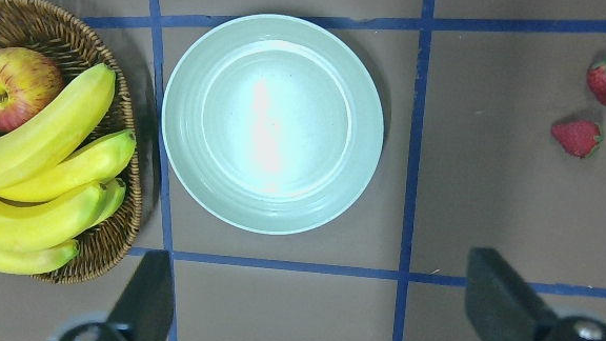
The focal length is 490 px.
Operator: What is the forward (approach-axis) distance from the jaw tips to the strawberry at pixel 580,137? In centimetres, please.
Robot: 24.0 cm
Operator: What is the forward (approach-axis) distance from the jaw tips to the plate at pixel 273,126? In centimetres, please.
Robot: 29.4 cm
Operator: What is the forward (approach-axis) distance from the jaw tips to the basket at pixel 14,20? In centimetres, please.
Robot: 30.4 cm
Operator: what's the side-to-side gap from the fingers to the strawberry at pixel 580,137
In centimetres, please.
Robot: 22.0 cm to the right
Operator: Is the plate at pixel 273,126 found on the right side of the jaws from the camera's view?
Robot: No
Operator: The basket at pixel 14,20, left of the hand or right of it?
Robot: Left
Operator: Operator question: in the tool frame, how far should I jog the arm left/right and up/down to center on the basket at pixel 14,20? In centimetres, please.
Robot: 26.2 cm to the left / 8.6 cm up
